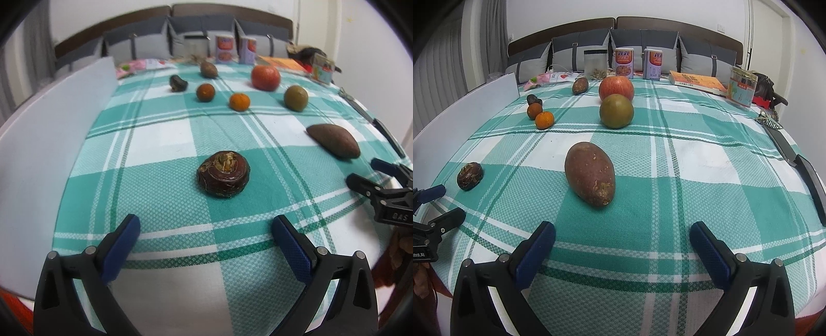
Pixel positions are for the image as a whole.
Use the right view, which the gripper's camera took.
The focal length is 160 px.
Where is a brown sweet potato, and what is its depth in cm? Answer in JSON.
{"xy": [590, 174], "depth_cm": 10.9}
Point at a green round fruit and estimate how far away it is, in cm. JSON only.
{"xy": [616, 110], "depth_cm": 19.3}
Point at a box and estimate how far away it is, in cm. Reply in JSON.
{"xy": [742, 86], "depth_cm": 30.2}
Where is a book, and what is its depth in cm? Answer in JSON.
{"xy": [696, 81], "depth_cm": 44.0}
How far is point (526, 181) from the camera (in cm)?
14.4
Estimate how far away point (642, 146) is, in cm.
18.5
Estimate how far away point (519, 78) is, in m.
1.10
